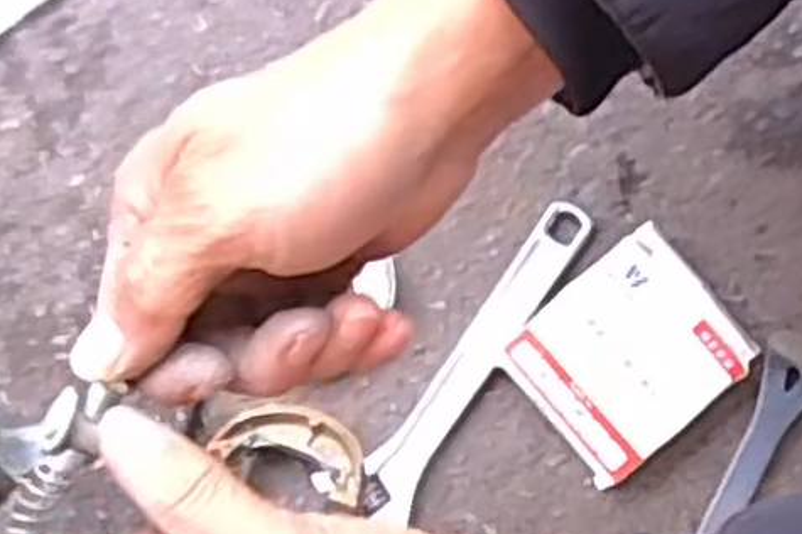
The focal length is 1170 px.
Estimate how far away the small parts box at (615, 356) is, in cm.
60.6
